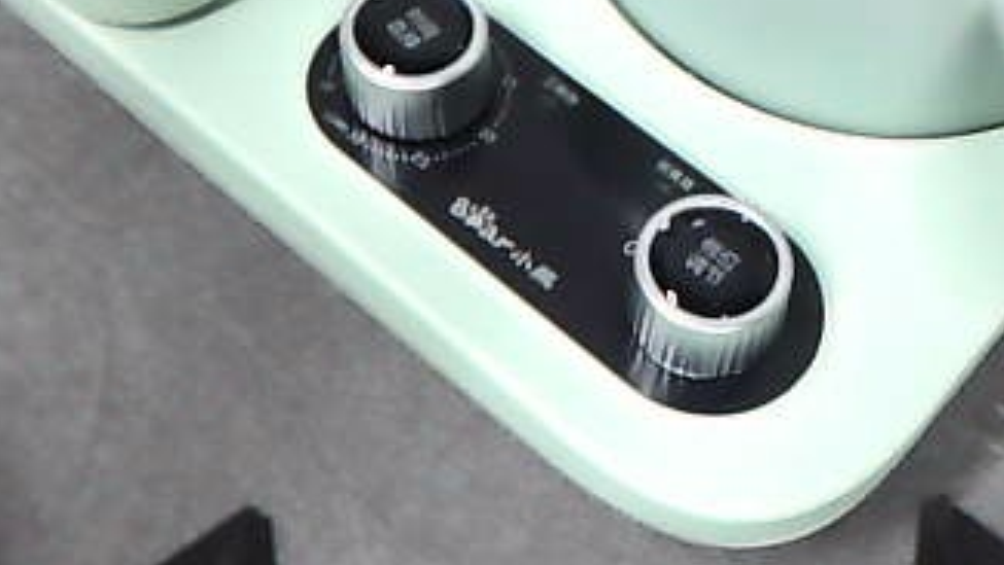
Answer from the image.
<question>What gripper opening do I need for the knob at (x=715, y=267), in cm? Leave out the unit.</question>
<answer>3.1</answer>
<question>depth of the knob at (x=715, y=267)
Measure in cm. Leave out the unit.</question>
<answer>28.3</answer>
